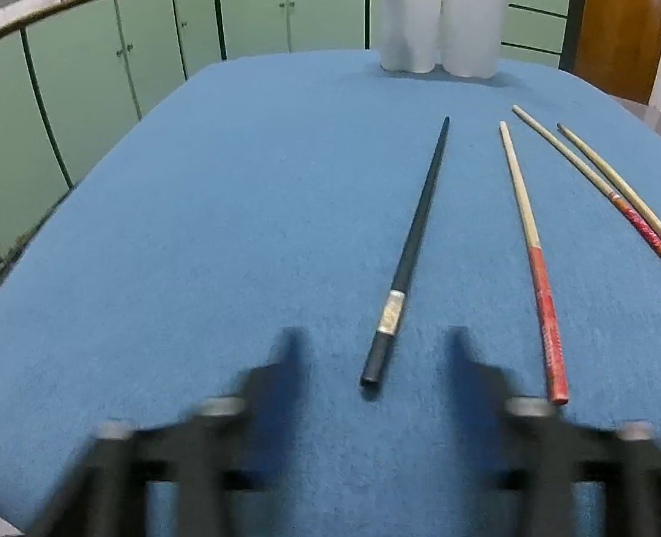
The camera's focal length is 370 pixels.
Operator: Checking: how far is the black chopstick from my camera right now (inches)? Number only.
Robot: 6.4
